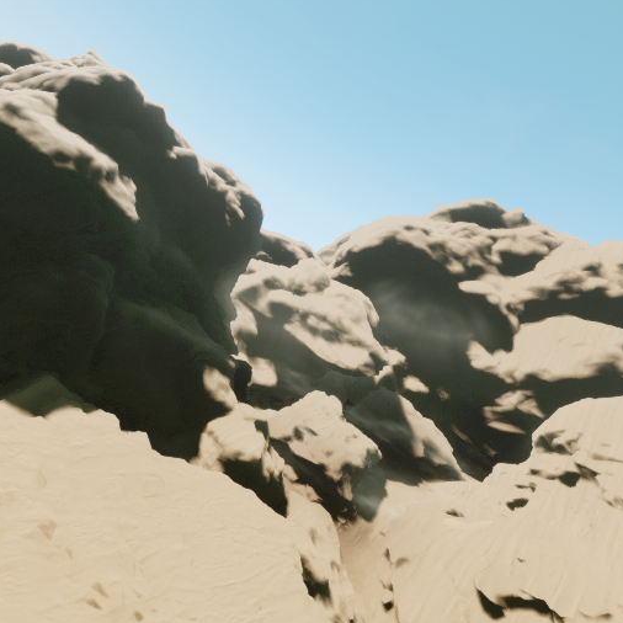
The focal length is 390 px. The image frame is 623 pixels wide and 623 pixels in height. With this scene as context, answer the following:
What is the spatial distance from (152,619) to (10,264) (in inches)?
1125

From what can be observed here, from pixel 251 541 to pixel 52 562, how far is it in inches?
461

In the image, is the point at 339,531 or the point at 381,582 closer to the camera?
the point at 381,582

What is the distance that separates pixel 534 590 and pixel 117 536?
109 ft

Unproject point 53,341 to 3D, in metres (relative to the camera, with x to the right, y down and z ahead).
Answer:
(-20.32, 2.39, 31.08)

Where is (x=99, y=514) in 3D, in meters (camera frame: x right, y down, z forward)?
(-10.76, 10.26, 19.99)

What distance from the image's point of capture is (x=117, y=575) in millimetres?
17399

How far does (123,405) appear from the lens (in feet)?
115

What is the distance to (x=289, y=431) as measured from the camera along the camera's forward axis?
184 ft

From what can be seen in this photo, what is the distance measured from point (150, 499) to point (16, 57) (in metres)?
55.0

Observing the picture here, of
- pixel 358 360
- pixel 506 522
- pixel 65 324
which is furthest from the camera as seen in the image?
pixel 358 360

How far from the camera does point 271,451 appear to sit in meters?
41.0

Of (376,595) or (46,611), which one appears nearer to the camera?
(46,611)

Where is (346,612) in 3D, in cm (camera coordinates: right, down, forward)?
(293, 2527, 3312)

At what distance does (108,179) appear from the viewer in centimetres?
3727

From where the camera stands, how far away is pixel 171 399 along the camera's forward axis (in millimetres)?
38122

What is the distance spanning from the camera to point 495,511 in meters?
50.9

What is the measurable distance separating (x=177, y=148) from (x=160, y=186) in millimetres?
6643

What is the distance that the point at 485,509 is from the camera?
2008 inches

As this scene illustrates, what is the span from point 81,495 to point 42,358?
13.9 meters

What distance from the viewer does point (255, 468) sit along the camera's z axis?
117 ft

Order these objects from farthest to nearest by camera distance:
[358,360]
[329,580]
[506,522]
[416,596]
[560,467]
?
[358,360] > [560,467] > [506,522] > [416,596] > [329,580]

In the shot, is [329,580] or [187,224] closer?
[329,580]
